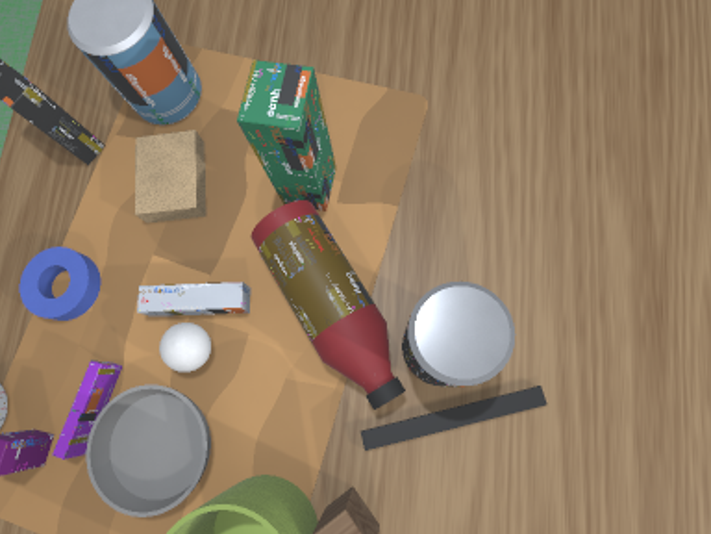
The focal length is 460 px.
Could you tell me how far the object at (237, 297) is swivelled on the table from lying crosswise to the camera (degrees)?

2

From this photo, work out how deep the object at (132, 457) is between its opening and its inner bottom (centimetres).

2.1

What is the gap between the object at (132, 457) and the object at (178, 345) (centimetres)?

1.5

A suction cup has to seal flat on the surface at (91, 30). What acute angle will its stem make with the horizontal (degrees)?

90

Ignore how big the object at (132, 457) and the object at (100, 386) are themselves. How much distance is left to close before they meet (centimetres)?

0.9

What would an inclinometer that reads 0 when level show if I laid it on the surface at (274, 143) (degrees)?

90

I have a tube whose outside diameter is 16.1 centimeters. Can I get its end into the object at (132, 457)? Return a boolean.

false

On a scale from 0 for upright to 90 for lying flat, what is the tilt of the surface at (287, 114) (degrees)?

90

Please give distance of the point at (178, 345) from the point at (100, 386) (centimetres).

8.7

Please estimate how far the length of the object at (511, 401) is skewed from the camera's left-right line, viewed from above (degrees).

15

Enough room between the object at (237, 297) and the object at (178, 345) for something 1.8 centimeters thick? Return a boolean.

false

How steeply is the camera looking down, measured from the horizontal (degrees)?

75

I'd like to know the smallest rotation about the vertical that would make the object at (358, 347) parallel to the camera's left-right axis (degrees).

59

